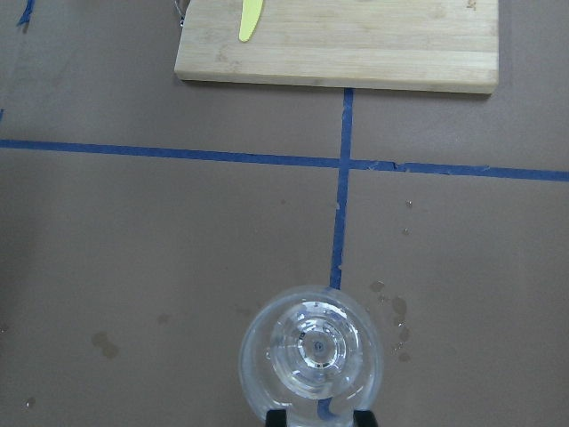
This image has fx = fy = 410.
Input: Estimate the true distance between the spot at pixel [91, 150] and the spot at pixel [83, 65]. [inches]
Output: about 4.3 inches
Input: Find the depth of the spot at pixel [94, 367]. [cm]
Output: about 39.4 centimetres
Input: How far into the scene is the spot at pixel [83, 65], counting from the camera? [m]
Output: about 0.479 metres
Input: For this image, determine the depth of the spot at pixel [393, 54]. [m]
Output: about 0.417 metres
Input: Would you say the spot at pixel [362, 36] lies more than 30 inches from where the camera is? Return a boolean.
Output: false
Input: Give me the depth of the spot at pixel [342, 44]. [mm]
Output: about 426 millimetres
